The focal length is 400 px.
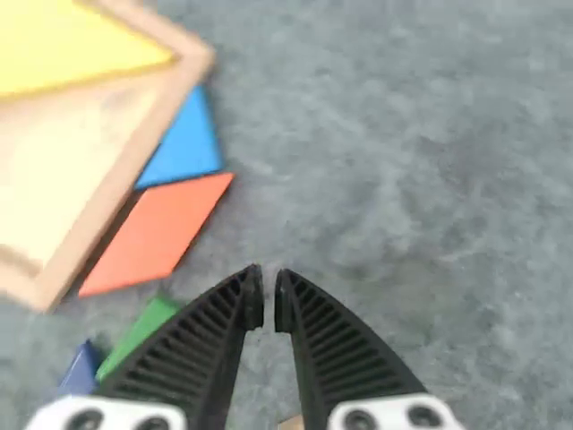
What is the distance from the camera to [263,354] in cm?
17.1

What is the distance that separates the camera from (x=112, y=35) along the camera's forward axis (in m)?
0.161

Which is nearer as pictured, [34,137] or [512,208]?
[34,137]

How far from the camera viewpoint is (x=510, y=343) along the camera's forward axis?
0.623 feet

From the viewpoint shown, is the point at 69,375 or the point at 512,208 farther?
the point at 512,208

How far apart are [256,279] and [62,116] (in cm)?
10.6

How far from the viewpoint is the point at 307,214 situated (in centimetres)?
17.5

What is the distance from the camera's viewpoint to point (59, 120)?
0.158 meters

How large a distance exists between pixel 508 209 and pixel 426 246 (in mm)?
45

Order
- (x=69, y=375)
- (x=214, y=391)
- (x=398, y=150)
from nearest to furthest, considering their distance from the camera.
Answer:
1. (x=214, y=391)
2. (x=69, y=375)
3. (x=398, y=150)

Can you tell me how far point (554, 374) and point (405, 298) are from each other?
0.280 feet

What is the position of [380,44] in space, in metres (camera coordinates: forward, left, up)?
(0.183, -0.038, 0.077)

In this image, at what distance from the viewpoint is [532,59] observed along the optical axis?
0.643ft

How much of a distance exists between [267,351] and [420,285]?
0.074m

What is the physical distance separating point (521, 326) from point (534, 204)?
0.058 meters

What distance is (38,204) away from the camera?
0.156 metres

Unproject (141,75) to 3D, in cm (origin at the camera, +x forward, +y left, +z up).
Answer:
(16.3, 6.2, 5.6)

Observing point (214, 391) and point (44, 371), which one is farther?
point (44, 371)

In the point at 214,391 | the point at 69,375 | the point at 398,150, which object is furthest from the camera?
the point at 398,150

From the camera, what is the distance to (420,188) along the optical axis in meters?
0.184

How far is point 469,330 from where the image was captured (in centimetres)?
18.7

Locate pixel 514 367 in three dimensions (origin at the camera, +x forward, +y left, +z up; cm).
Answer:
(19.0, -10.3, -7.1)

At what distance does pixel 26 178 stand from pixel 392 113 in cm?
15.3
